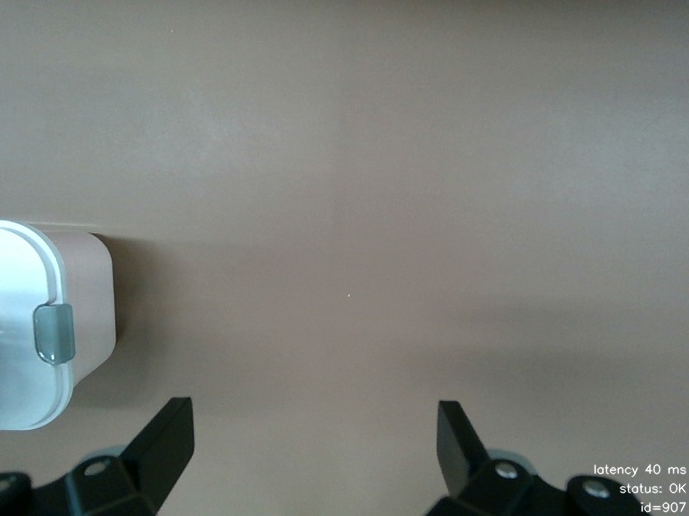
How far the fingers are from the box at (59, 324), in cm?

40.2 cm

